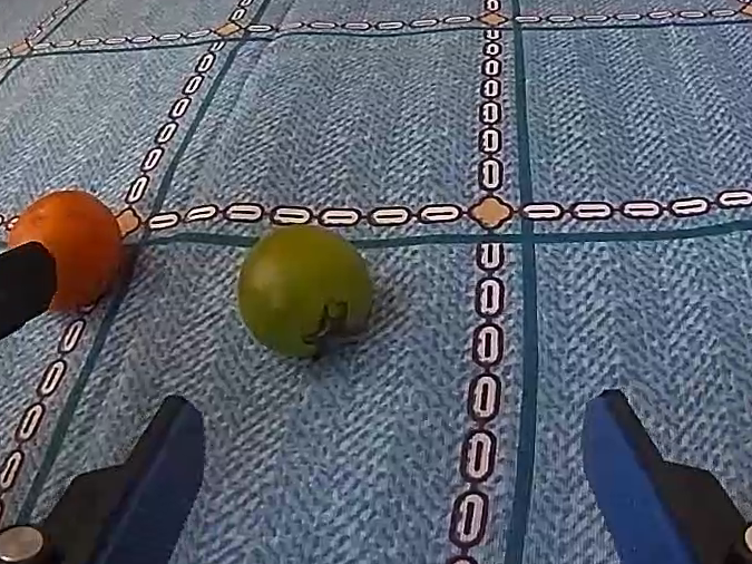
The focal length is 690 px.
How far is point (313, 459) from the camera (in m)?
0.163
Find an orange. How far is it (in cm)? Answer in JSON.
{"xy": [72, 244], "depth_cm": 19.3}
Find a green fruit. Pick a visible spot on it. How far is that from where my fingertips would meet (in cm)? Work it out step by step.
Where the fingertips would meet: at (399, 415), depth: about 12.9 cm
Green fruit: at (303, 291), depth: about 17.1 cm
Forward = object depth - fingertip depth = 17.1 - 12.9 = 4.2 cm
Right of the fingertips: about -2.4 cm
Down from the fingertips: about -2.0 cm
Total distance = sqrt(forward^2 + right^2 + down^2) = sqrt(4.2^2 + (-2.4)^2 + (-2.0)^2) = 5.2 cm
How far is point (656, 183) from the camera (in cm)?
21.5
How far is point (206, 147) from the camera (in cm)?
25.4
